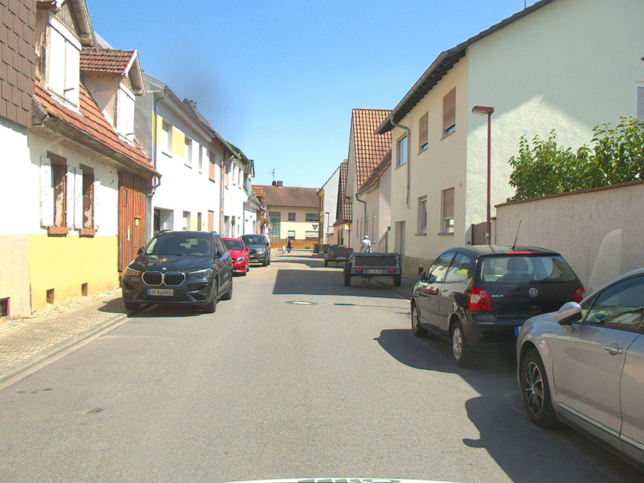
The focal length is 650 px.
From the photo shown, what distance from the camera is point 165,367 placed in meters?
7.67

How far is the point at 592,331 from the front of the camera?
4.75m

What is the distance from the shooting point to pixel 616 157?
1074 centimetres

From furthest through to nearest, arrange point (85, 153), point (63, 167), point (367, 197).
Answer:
point (367, 197) > point (85, 153) > point (63, 167)

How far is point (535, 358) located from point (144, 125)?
17521mm

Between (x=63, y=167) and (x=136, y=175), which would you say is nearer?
(x=63, y=167)

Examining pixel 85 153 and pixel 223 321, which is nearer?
pixel 223 321

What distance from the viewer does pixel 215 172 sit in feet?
114

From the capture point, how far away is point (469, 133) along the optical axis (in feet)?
57.2

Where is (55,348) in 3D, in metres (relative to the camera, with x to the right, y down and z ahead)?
(-3.56, 1.36, 8.67)

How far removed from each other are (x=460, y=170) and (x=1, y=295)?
12.3 meters

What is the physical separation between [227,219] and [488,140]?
25.0 meters

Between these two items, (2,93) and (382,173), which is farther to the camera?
(382,173)

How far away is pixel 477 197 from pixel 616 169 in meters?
6.73

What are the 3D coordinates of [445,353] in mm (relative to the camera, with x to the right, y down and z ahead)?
(1717, 1484, 9071)

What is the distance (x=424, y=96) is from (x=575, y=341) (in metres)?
18.8

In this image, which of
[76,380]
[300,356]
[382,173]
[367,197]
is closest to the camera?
[76,380]

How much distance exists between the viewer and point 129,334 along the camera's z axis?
10.2 m

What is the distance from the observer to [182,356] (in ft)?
27.2

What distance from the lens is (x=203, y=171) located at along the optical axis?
98.7 ft

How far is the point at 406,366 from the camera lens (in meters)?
7.99

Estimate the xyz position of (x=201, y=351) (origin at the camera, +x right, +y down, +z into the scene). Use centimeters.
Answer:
(-159, 140, 860)

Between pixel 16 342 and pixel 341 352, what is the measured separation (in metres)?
4.50
